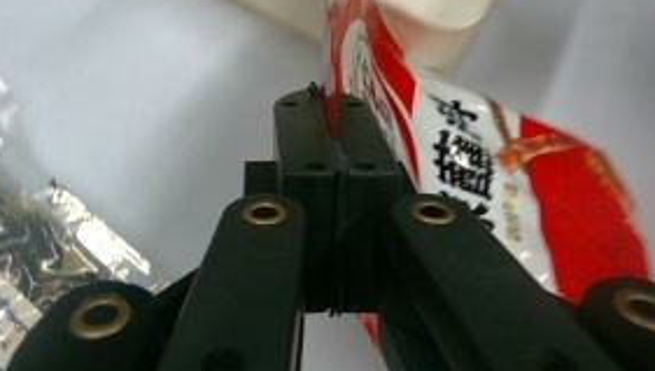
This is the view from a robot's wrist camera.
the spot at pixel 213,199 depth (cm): 22.2
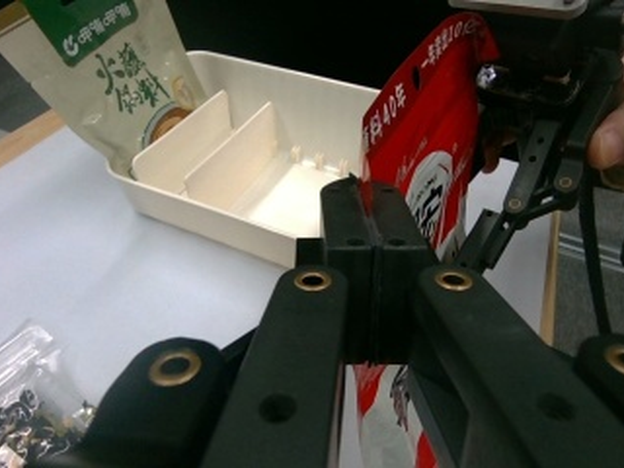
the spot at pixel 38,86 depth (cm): 28.9
